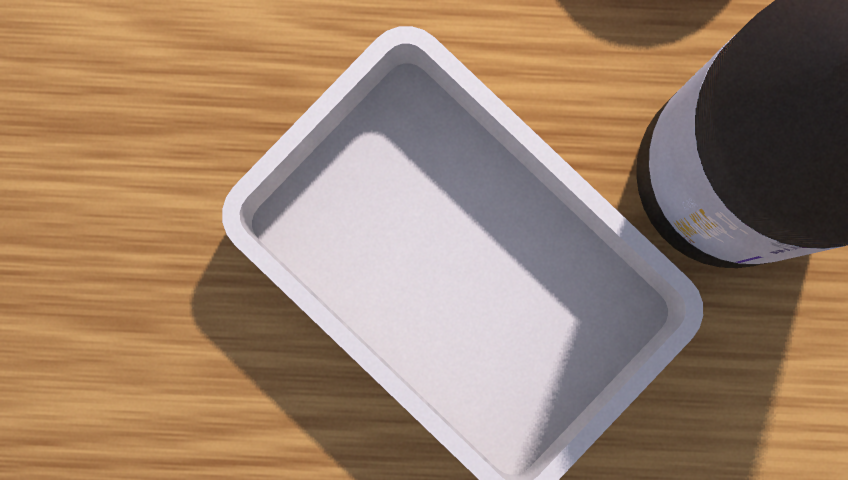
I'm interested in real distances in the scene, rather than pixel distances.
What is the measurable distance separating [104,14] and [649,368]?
10.08 inches

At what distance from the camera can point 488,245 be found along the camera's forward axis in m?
0.689

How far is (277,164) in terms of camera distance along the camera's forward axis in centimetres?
64.4

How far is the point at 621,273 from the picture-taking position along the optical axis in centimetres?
68.8

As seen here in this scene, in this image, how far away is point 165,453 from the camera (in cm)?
68.7

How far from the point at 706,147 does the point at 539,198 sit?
168 mm

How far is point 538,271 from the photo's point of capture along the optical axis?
2.257 ft

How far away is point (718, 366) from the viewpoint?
2.261 ft

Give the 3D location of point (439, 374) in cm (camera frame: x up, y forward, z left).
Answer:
(-5.3, 68.6, -0.6)

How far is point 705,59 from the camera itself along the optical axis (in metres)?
0.696

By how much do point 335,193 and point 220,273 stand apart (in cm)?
5.5

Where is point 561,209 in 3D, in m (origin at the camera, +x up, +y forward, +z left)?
(0.012, 0.689, -0.054)

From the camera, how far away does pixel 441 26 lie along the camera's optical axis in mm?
697

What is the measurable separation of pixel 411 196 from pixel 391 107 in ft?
0.118

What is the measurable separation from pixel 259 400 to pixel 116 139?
11.8cm

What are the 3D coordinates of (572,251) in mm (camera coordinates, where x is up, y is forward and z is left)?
(-5, 689, -58)

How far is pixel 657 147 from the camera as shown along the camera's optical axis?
2.071 ft

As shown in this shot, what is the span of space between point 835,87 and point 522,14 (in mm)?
258
